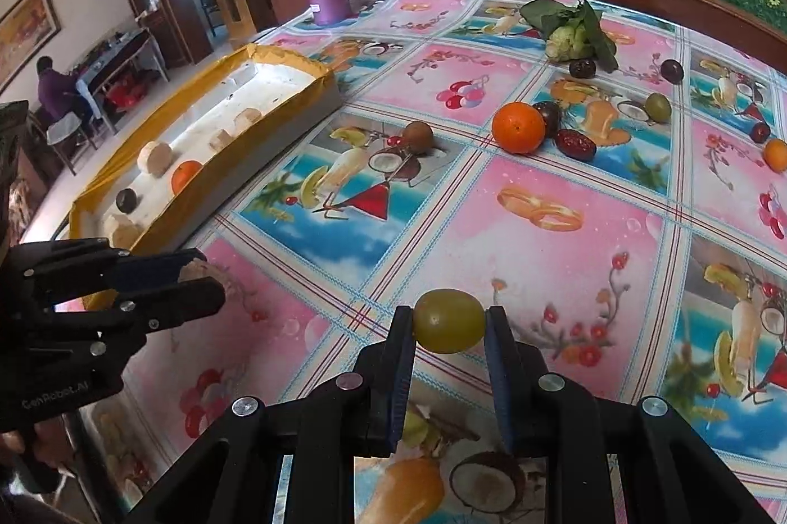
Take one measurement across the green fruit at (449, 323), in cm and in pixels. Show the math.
Physical size ≈ 2.3 cm
Edge pixels: (449, 288), (449, 353)
Size in pixels = 353 − 288 = 65 px
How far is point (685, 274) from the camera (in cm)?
16.8
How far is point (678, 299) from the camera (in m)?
0.16
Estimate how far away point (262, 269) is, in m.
0.20
